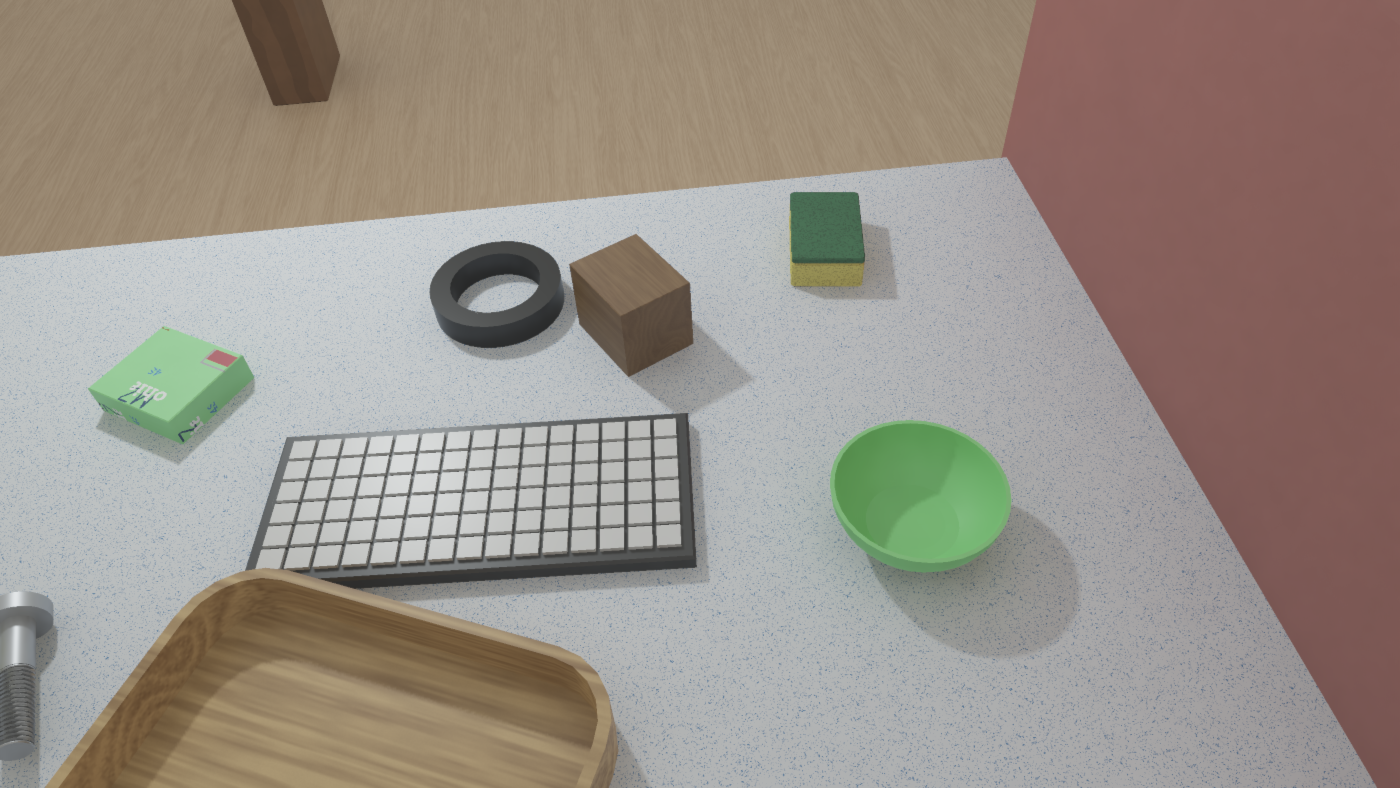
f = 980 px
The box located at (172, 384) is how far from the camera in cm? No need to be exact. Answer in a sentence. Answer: The distance from the camera to the box located at (172, 384) is 75 cm.
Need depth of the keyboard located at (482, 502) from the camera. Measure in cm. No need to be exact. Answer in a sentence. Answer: The camera sees the keyboard located at (482, 502) at a depth of 68 cm.
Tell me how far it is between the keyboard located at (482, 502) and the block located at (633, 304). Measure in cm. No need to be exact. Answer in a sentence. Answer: The distance separating the keyboard located at (482, 502) and the block located at (633, 304) is roughly 18 cm.
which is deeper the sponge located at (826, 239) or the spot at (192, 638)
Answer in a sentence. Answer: Between the spot at (192, 638) and the sponge located at (826, 239), the one that lies farther from the camera is the sponge located at (826, 239).
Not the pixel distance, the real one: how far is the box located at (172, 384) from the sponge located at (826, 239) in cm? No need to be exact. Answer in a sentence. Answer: The sponge located at (826, 239) lies at a distance from the box located at (172, 384) of about 54 cm.
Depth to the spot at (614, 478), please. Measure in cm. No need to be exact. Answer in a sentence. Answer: From where the picture was taken, the spot at (614, 478) is about 69 cm away.
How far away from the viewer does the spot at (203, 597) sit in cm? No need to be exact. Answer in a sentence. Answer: Along the camera's viewing axis, the spot at (203, 597) is 60 cm out.
